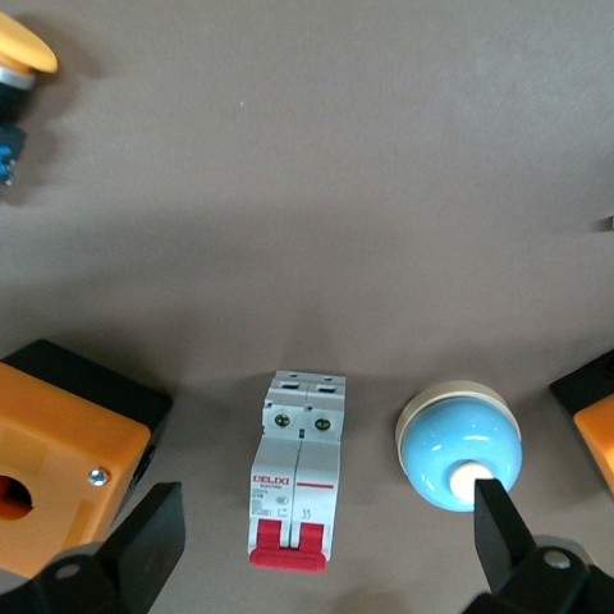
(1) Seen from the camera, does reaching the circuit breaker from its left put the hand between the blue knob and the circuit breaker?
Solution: no
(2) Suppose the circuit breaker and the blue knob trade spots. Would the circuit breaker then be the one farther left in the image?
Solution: no
